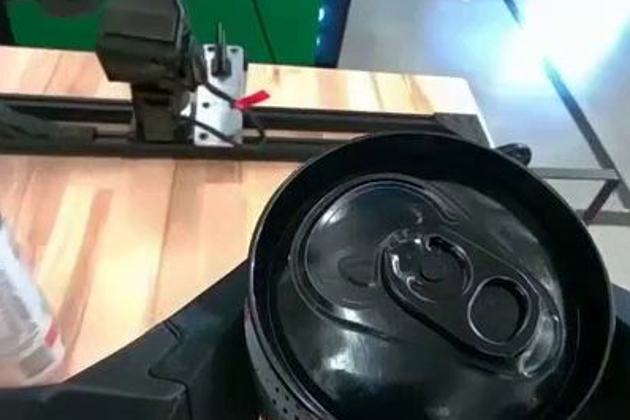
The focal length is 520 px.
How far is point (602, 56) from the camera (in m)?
2.766
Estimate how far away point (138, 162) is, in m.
0.548
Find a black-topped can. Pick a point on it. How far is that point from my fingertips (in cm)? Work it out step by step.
Where the fingertips would meet: pixel (420, 283), depth ~ 10.9 cm
Black-topped can: pixel (425, 305), depth ~ 7.7 cm
Ahead = object depth - fingertip depth = 7.7 - 10.9 = -3.2 cm
Right of the fingertips ~ -0.2 cm
Down from the fingertips ~ -0.2 cm
Distance = sqrt(ahead**2 + right**2 + down**2) = sqrt((-3.2)**2 + (-0.2)**2 + (-0.2)**2) = 3.2 cm
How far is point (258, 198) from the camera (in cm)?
54.4
